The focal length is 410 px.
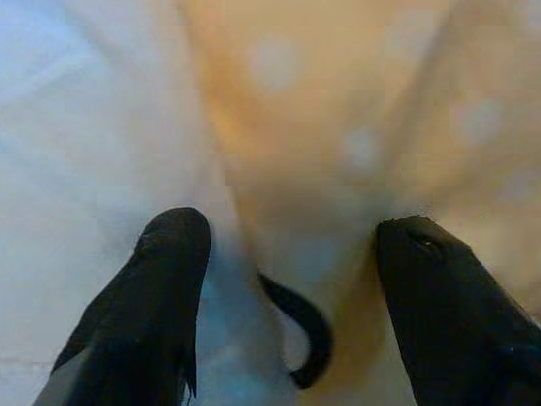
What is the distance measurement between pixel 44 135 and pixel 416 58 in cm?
8.5

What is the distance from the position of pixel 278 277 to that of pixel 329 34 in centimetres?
5.7

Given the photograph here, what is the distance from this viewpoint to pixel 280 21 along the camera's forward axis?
0.08 metres

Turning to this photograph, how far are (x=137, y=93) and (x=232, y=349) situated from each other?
0.07 meters

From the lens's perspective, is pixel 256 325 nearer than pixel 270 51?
No

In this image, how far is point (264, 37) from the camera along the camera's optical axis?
83 millimetres

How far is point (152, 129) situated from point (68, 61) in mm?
24

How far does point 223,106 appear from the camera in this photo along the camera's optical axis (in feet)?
0.30

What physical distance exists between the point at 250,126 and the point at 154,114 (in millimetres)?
23

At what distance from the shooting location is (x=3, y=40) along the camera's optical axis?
0.09 meters

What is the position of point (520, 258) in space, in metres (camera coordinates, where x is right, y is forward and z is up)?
(0.062, 0.103, -0.014)

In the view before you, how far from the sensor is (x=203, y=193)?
0.320ft

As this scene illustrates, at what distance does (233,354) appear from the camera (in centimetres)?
10.3

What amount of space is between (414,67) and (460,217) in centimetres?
4.1

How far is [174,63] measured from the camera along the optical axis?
0.297 feet

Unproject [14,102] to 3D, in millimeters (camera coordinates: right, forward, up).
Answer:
(-59, 92, 23)

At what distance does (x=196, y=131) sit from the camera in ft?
0.31

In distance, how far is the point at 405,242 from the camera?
0.09 meters

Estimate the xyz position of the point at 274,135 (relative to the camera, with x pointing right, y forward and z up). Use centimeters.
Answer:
(0.1, 8.8, 1.4)
